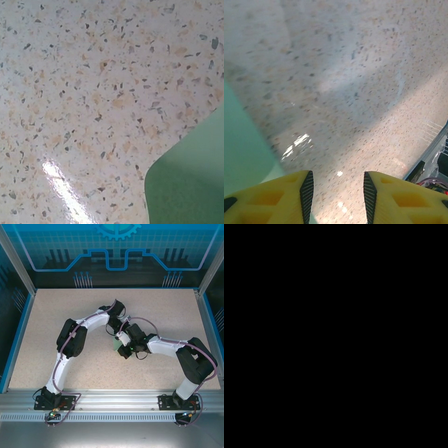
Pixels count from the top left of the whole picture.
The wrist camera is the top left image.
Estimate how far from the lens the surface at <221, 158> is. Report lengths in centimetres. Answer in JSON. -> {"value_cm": 11.6}
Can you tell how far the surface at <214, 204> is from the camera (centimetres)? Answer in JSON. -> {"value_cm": 11.3}
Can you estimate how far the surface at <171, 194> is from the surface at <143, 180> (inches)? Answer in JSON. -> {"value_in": 0.6}
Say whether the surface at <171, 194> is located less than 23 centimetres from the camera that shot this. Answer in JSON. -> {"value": true}
